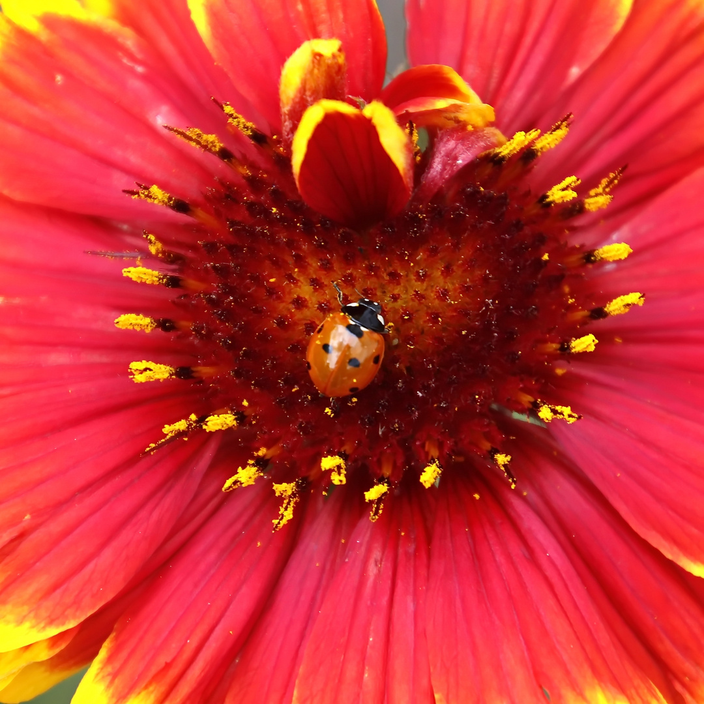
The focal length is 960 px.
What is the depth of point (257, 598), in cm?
6.7
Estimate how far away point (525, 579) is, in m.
0.06
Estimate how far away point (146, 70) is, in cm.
6.9
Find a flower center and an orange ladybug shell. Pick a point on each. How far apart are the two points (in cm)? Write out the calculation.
Flower center: at (425, 284), depth ≈ 6.7 cm
Orange ladybug shell: at (343, 355), depth ≈ 6.1 cm
Difference in the image plane ≈ 0.8 cm
Depth difference = 6.7 - 6.1 = 0.6 cm
Distance = √(difference in the image plane² + depth difference²) = √(0.8² + 0.6²) = 1.0 cm
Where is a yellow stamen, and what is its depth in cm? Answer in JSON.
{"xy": [160, 198], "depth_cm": 7.0}
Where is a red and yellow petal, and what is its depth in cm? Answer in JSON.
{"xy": [352, 161], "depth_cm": 6.2}
